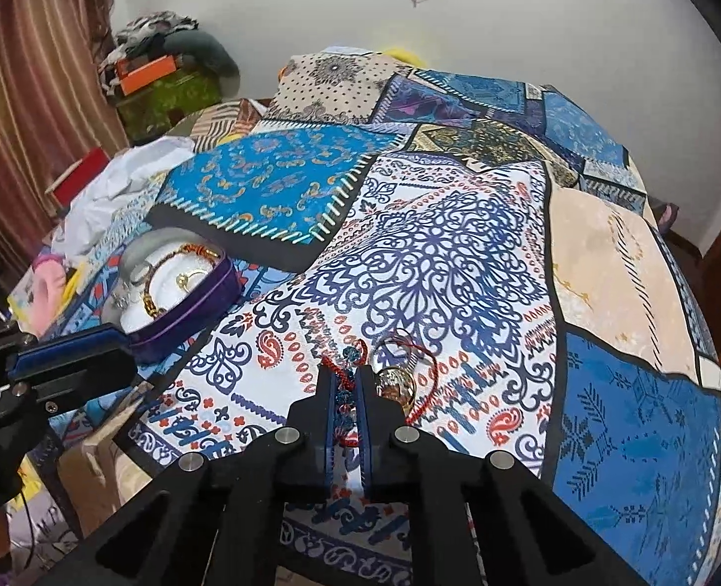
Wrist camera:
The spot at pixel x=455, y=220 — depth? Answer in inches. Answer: Estimated at 6.6 in.
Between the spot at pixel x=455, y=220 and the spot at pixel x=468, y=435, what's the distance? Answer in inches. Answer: Approximately 4.6 in.
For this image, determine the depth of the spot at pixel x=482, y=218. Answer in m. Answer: 0.170 m from the camera.
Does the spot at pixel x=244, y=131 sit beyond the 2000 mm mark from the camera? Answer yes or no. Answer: No
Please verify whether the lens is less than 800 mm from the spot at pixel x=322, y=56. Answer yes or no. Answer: Yes
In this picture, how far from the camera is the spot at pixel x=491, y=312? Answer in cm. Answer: Roughly 13.7 cm from the viewpoint.
